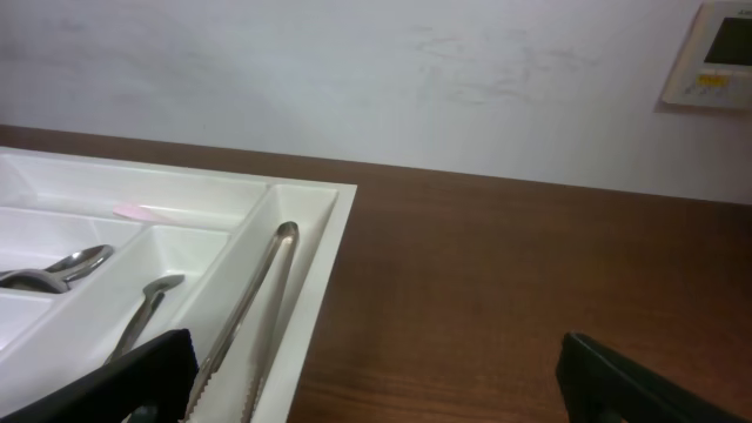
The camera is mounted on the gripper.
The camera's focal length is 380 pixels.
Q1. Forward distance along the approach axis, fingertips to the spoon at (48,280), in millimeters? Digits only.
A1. 207

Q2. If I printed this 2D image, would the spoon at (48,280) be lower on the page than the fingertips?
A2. no

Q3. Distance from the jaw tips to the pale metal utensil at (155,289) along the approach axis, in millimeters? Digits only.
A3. 207

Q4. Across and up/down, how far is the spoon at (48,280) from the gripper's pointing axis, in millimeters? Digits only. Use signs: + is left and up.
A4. +291, -126

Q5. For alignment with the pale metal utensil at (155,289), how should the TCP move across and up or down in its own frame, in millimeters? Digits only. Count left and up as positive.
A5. +196, -135

